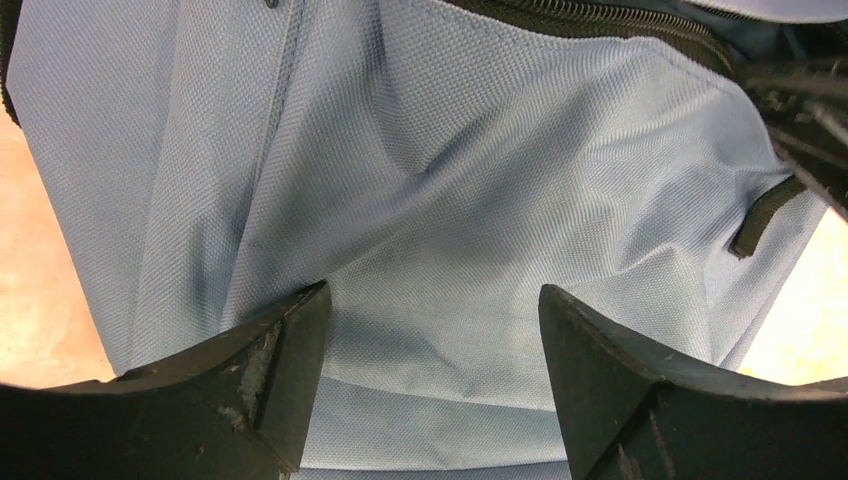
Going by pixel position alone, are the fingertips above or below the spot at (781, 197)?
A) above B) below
B)
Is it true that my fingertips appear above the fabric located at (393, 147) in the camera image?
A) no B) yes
A)
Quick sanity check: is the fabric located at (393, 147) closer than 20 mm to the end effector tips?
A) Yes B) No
B)
